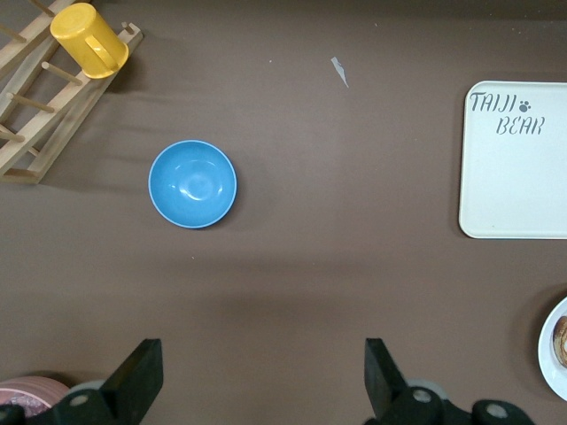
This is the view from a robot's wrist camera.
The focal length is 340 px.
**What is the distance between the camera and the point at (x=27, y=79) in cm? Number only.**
53.7

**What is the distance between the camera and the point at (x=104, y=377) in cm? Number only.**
59.7

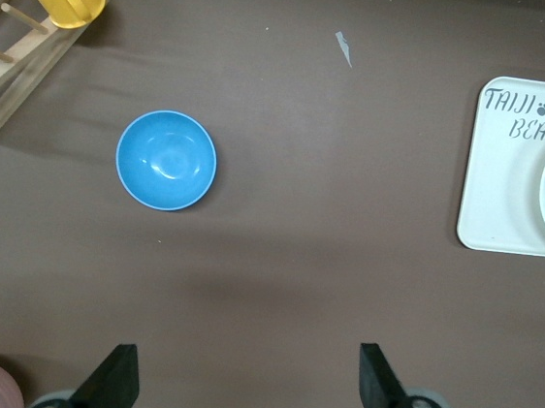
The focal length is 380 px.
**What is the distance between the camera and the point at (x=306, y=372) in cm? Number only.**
60.2

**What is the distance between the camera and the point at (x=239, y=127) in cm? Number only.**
55.9

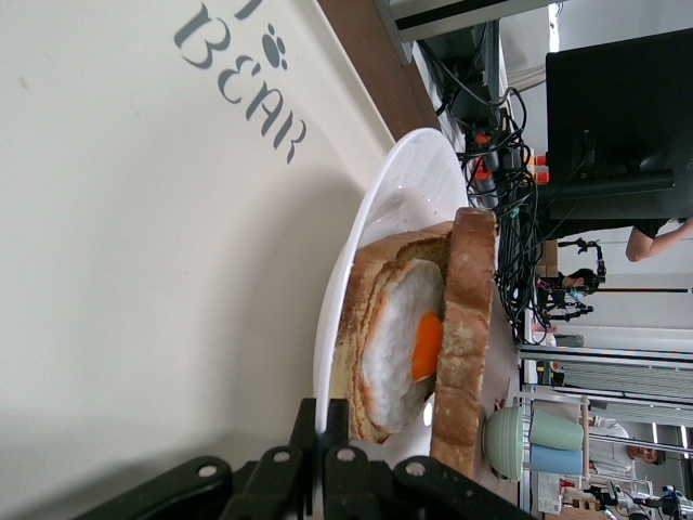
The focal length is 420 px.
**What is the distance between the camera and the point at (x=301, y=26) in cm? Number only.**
22.2

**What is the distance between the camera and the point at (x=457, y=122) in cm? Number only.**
55.5

